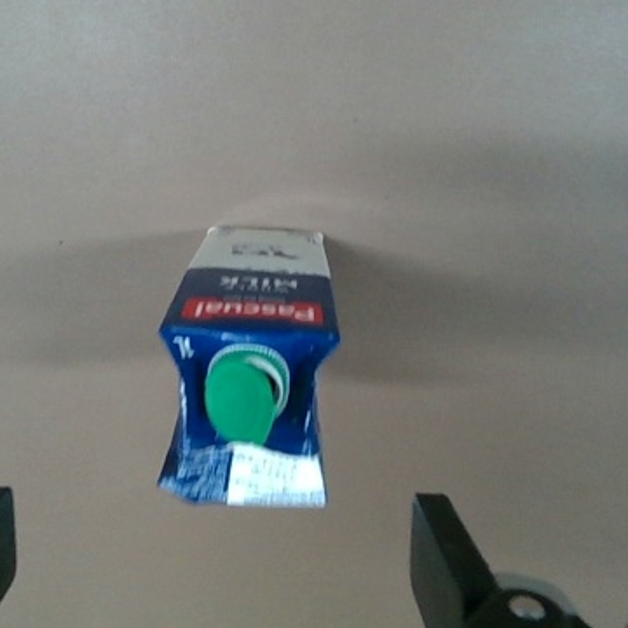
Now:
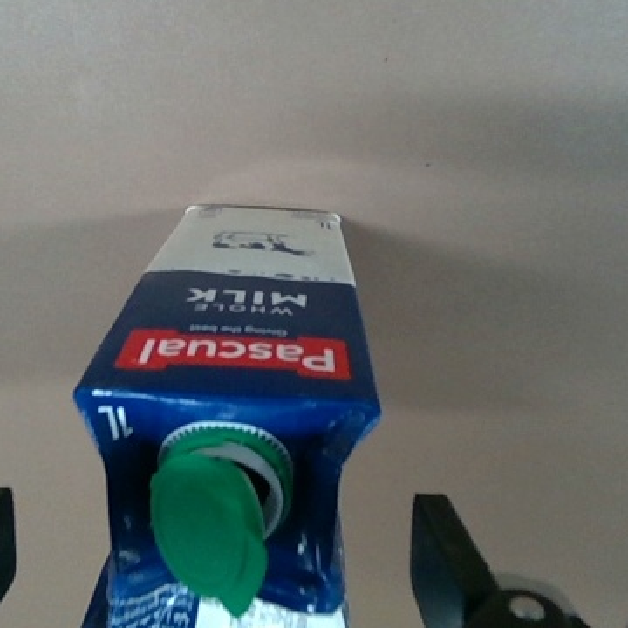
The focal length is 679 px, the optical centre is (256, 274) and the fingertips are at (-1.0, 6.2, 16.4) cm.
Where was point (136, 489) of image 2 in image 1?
[196, 386]
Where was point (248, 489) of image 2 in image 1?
[263, 380]
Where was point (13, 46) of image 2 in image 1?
[82, 110]
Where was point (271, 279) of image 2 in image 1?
[274, 273]
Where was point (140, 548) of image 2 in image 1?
[197, 423]
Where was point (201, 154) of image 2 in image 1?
[220, 189]
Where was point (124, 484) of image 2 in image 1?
[190, 383]
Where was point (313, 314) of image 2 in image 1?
[301, 292]
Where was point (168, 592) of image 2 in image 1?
[214, 450]
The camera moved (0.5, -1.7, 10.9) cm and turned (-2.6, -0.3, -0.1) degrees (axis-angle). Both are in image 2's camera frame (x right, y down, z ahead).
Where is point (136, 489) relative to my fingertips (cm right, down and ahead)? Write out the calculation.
In image 1: (196, 386)
Lens distortion: small
Without the rotation = (196, 386) rotated by (2.6, 0.3, 0.1) degrees = (200, 354)
Disparity in y = 354 - 489 = -135 px
Pixels from centre = 354 - 274 = 80 px
Depth = (focal length * move down - pixels from centre * move ahead) / disparity = (679 * (-1.7) - 80 * 10.9) / (-135) = (-1154.3 - 872) / (-135) = -2026.3 / (-135) = 15.0 cm
Right of the camera = (x - centre x) * depth / focal length = (136 - 256) * 15.0 / 679 = -2.7 cm
Down from the camera = (y - centre y) * depth / focal length = (489 - 274) * 15.0 / 679 = 4.7 cm
Offset = (right, down, depth) - fingertips = (-2.7, 4.7, 15.0) - (-1.0, 6.2, 16.4) = (-1.7, -1.5, -1.4) cm
Between the fingers? maybe
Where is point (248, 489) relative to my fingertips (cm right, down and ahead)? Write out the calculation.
In image 1: (263, 380)
Lens distortion: small
Without the rotation = (263, 380) rotated by (2.6, 0.3, 0.1) degrees = (266, 349)
Disparity in y = 349 - 489 = -140 px
Pixels from centre = 349 - 274 = 75 px
Depth = (focal length * move down - pixels from centre * move ahead) / disparity = (679 * (-1.7) - 75 * 10.9) / (-140) = (-1154.3 - 817.5) / (-140) = -1971.8 / (-140) = 14.1 cm
Right of the camera = (x - centre x) * depth / focal length = (248 - 256) * 14.1 / 679 = -0.2 cm
Down from the camera = (y - centre y) * depth / focal length = (489 - 274) * 14.1 / 679 = 4.5 cm
Offset = (right, down, depth) - fingertips = (-0.2, 4.5, 14.1) - (-1.0, 6.2, 16.4) = (0.8, -1.7, -2.3) cm
Between the fingers? no
